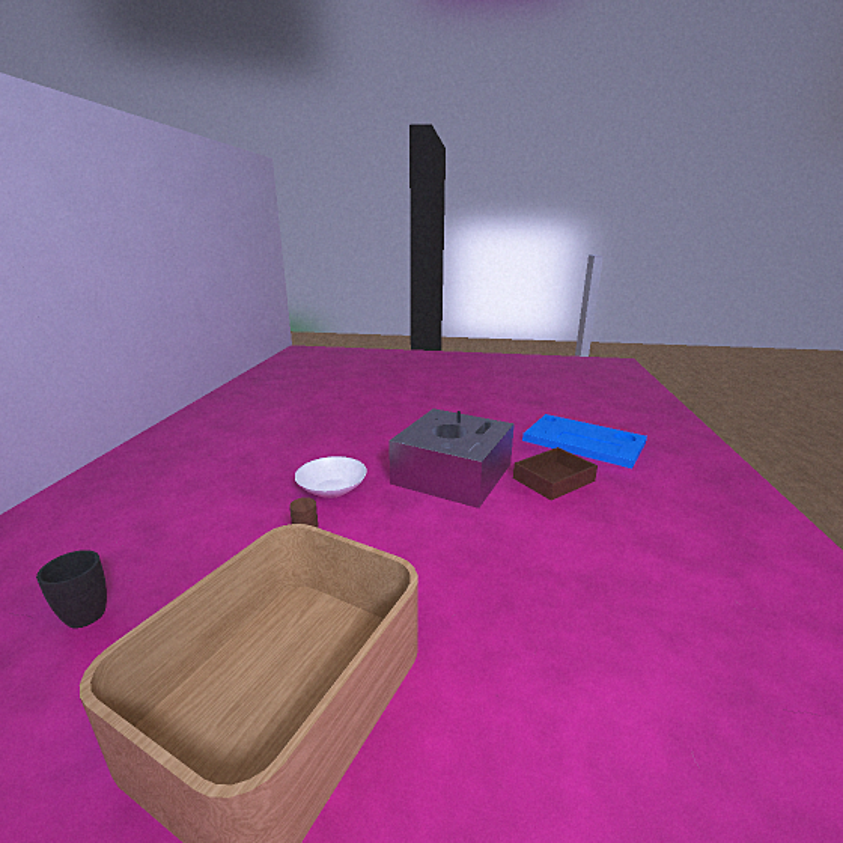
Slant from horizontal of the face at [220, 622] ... 90°
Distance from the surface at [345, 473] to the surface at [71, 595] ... 36.4 centimetres
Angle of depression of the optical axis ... 23°
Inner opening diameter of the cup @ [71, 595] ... 4.4 centimetres
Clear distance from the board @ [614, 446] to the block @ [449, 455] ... 9.8 centimetres
